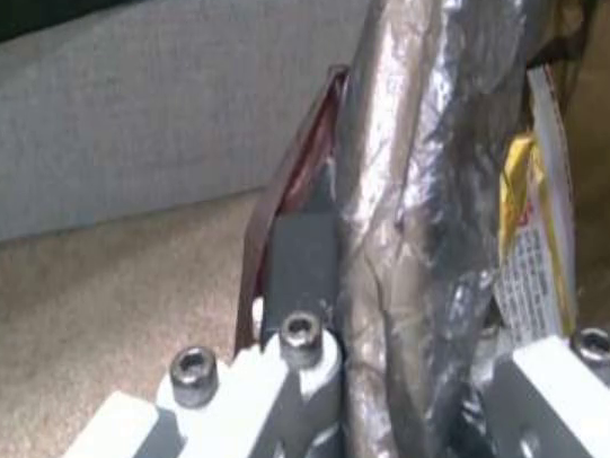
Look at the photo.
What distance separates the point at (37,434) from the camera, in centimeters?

From where the picture was taken, the point at (37,434) is about 39.9 cm away.

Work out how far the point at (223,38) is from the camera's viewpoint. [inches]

The z-distance from the camera to the point at (223,38) is 17.0 in.

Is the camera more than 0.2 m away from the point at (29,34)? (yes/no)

yes

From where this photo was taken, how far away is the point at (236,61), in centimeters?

Along the camera's viewing axis, the point at (236,61) is 44.9 cm out.

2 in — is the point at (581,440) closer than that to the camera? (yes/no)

no

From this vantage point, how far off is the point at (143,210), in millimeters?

The distance between the lens and the point at (143,210) is 510 mm.

